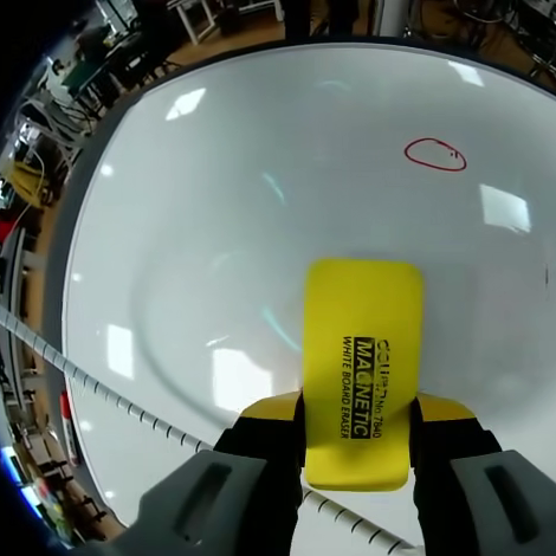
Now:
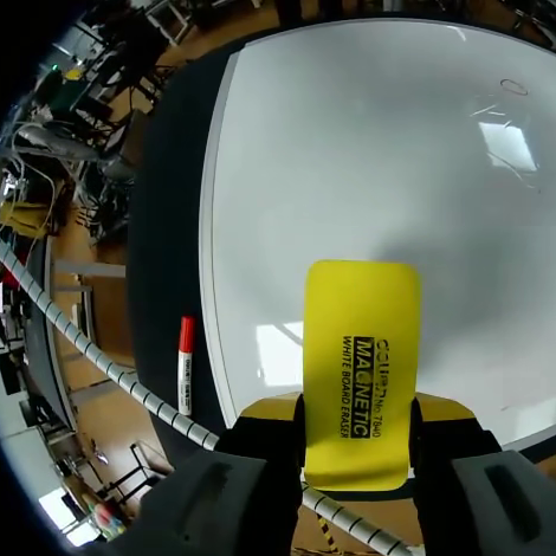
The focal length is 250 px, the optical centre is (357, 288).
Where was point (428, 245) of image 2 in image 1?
[179, 441]
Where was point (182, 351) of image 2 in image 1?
[64, 417]
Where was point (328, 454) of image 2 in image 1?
moved
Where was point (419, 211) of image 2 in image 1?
[170, 401]
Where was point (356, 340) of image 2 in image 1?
moved
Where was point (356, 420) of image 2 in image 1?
moved
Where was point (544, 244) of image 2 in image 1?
hidden
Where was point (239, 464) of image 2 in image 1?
on the gripper
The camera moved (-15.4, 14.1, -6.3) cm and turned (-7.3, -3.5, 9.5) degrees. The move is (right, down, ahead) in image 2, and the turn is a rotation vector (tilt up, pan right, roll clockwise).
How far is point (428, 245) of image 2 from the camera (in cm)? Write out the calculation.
In image 1: (179, 441)
Lens distortion: too large to triangulate
Depth ≈ 19.6 cm
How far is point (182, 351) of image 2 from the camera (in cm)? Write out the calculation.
In image 1: (64, 417)
Lens distortion: too large to triangulate
Depth ≈ 20.6 cm
